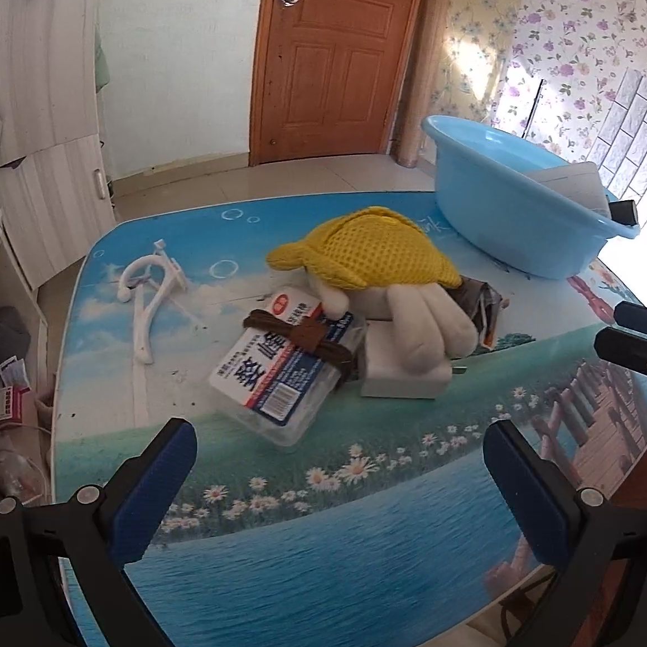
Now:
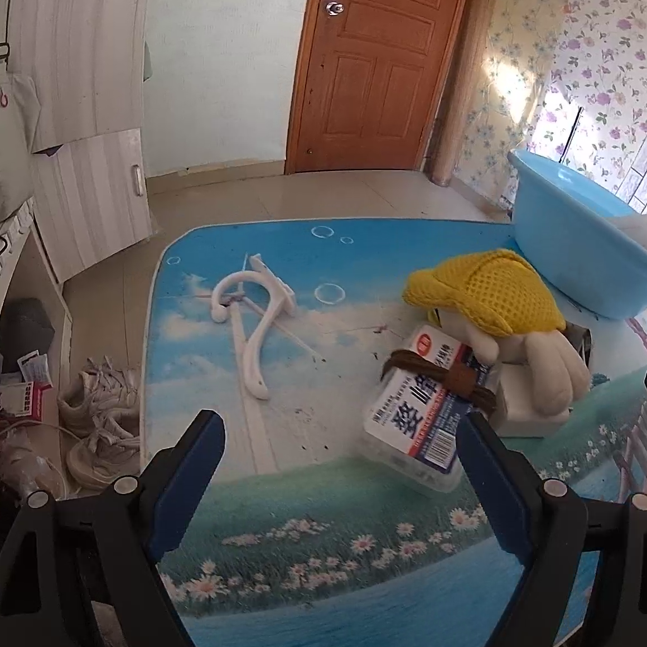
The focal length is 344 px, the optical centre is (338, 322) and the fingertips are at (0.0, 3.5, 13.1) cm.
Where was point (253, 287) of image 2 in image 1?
[156, 269]
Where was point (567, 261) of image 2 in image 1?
[489, 221]
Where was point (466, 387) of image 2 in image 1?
[312, 343]
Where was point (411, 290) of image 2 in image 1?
[273, 255]
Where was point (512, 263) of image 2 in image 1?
[380, 219]
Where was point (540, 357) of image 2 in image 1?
[400, 310]
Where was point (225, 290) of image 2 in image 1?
[132, 274]
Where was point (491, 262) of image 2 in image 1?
[354, 219]
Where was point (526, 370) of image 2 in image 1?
[392, 325]
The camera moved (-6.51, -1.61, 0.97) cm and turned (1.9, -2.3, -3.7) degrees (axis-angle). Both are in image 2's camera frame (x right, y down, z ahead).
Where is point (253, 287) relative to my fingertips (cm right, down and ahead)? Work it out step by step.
Same point in image 1: (156, 269)
Lens distortion: too large to triangulate
Depth by eye ≈ 22.7 cm
Right of the camera ≈ -5.8 cm
Down from the camera ≈ -2.3 cm
Offset = (right, down, depth) − fingertips = (-5.8, -2.3, 22.7) − (0.0, 3.5, 13.1) = (-5.8, -5.8, 9.6) cm
If I closed now, would that point be between the fingertips? no
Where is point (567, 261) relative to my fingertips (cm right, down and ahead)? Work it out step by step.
Same point in image 1: (489, 221)
Lens distortion: too large to triangulate
Depth by eye ≈ 25.7 cm
Right of the camera ≈ 20.7 cm
Down from the camera ≈ -5.5 cm
Offset = (right, down, depth) − fingertips = (20.7, -5.5, 25.7) − (0.0, 3.5, 13.1) = (20.7, -9.0, 12.6) cm
If I closed now, would that point be between the fingertips? no
